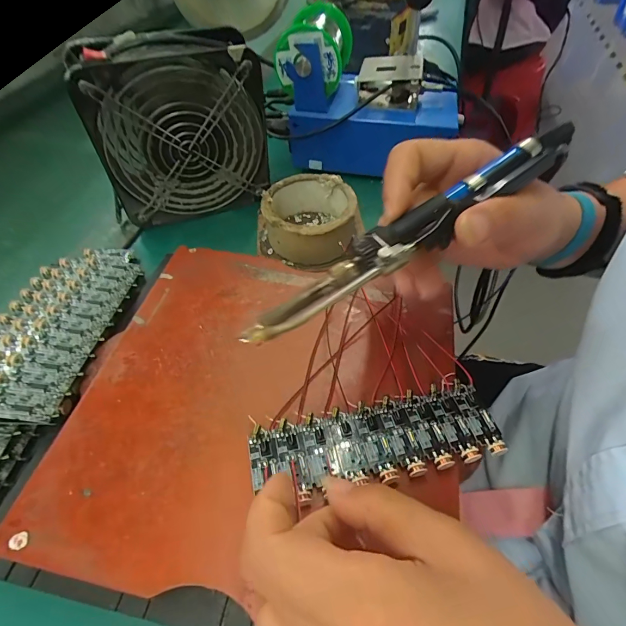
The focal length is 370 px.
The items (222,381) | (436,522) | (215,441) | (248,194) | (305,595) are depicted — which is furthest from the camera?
(248,194)

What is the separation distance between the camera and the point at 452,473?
0.666 ft

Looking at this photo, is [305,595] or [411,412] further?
[411,412]

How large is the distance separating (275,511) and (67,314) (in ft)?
0.763

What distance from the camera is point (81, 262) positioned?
333 mm

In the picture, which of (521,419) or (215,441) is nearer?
(215,441)

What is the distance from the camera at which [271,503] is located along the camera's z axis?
0.139 m

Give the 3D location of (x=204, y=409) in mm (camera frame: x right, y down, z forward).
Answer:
(-67, 59, 228)

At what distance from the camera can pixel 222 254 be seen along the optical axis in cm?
31.2

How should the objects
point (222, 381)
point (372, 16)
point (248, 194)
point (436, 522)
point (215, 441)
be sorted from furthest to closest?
point (372, 16), point (248, 194), point (222, 381), point (215, 441), point (436, 522)

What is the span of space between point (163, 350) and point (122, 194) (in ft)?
0.603

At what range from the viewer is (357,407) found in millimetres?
223

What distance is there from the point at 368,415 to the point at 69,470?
0.170m

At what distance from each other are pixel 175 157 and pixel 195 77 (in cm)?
7.0

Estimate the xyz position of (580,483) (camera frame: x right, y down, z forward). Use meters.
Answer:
(0.140, 0.089, 0.194)

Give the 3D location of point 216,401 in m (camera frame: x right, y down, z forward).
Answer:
(-0.060, 0.055, 0.231)

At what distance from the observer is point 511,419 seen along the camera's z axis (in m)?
0.337

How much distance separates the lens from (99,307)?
286 millimetres

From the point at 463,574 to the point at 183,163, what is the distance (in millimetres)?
359

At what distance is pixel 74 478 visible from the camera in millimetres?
202

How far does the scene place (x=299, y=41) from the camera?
357 mm

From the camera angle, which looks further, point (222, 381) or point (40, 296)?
point (40, 296)

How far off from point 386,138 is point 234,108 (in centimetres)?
23.3
